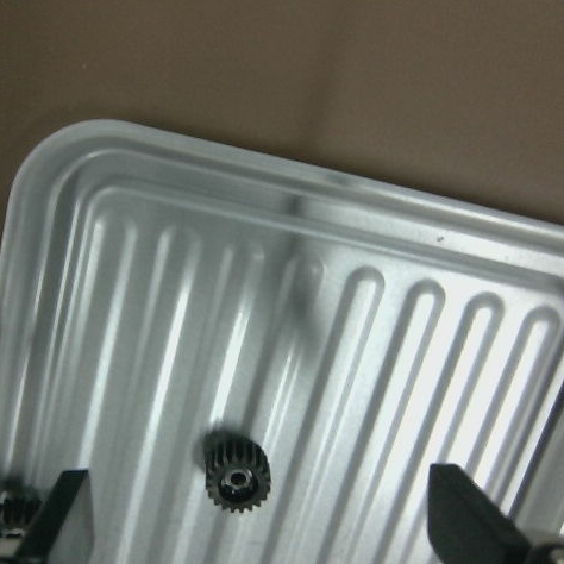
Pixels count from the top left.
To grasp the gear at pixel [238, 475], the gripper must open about 2.1 cm.
